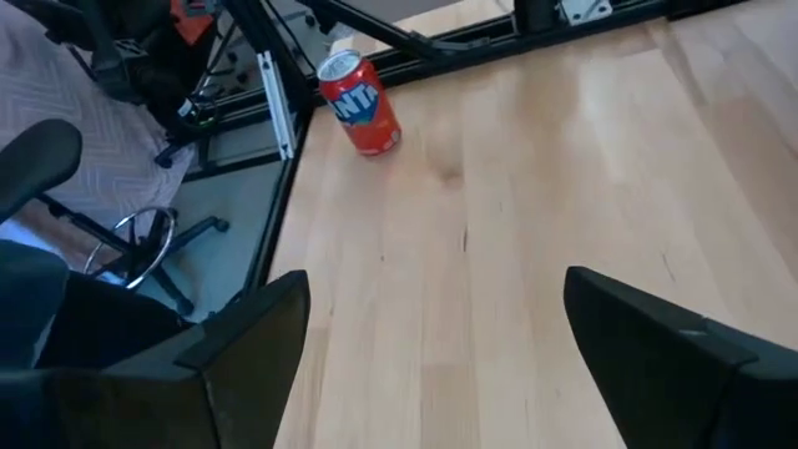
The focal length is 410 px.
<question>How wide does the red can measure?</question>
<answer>6.0 centimeters</answer>
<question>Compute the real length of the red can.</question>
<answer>12.2 centimeters</answer>
